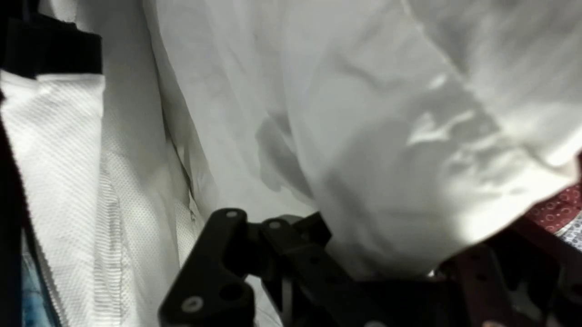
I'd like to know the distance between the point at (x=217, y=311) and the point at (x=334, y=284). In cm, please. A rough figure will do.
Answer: Straight line: 3 cm.
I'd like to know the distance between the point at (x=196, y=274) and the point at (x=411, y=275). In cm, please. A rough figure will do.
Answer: Straight line: 6 cm.
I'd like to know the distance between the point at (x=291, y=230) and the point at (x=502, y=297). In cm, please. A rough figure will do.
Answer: Straight line: 6 cm.
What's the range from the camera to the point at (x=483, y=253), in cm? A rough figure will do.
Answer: That's 9 cm.
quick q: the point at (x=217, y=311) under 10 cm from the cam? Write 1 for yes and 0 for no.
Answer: 1
